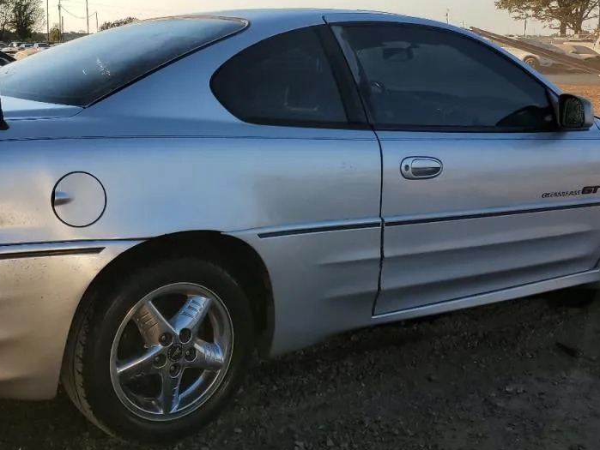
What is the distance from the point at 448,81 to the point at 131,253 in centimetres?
180

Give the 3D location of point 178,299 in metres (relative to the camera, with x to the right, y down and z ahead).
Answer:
(-0.42, 0.26, 2.86)

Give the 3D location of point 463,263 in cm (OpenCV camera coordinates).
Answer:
(69, 16, 359)

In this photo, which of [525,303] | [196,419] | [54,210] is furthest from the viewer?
[525,303]

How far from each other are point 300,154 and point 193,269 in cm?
59

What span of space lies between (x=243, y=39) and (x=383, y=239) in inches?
36.7

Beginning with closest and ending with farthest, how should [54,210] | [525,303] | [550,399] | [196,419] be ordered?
[54,210], [196,419], [550,399], [525,303]

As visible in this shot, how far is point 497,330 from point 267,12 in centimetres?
194

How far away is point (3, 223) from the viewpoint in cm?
238

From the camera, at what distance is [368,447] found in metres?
3.01

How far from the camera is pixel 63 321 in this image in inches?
99.5

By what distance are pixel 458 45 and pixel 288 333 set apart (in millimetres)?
1607

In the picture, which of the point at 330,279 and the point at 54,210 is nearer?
the point at 54,210

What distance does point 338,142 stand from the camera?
3134 mm

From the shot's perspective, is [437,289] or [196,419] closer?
[196,419]

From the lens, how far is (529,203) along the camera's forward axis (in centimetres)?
375

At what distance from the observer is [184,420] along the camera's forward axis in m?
2.91

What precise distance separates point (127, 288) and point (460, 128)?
168cm

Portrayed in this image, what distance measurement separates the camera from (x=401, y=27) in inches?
144

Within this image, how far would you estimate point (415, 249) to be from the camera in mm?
3377

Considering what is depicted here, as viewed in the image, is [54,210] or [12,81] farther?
[12,81]

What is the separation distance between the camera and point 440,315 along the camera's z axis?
3603mm

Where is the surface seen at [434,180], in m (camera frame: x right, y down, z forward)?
(0.53, -0.18, 3.37)
